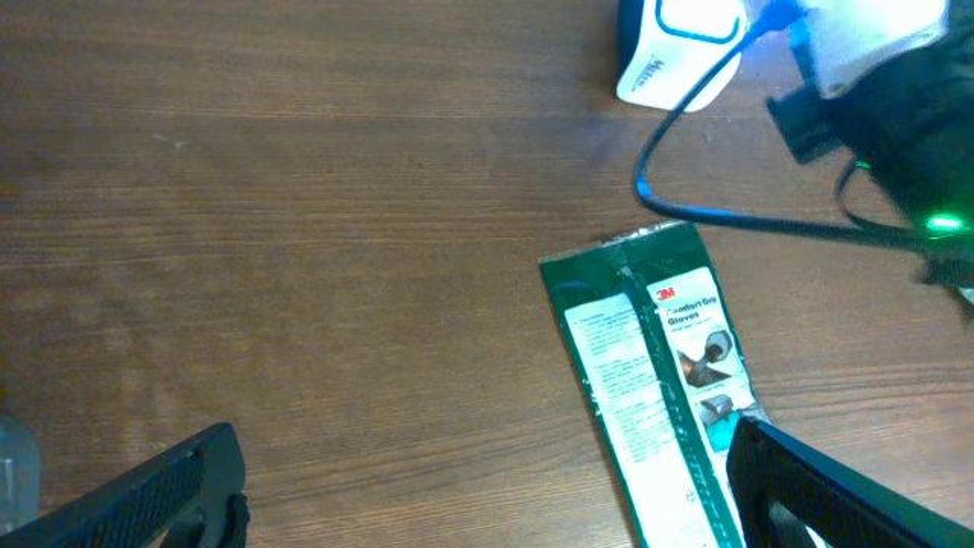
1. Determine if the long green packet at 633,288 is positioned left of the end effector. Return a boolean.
False
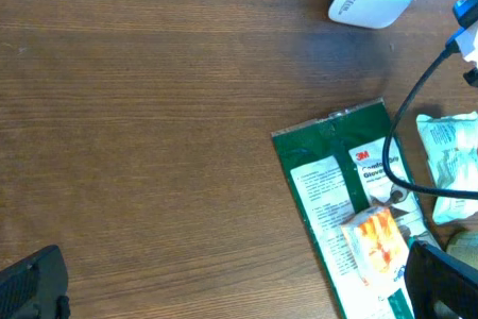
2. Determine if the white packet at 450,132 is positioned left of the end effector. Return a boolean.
False
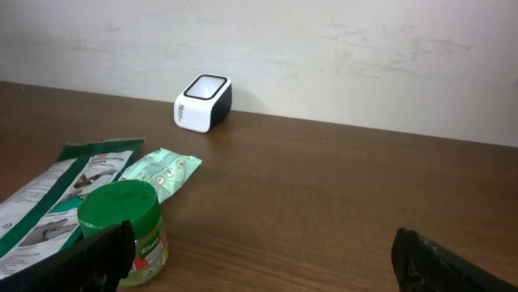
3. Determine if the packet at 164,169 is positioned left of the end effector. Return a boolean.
True
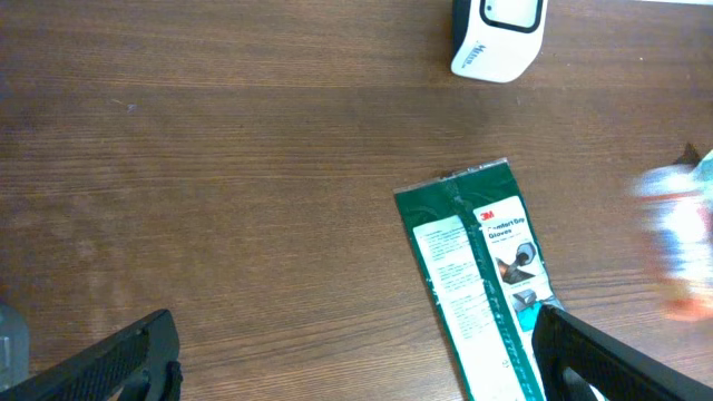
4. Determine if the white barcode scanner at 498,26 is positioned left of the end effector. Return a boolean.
False
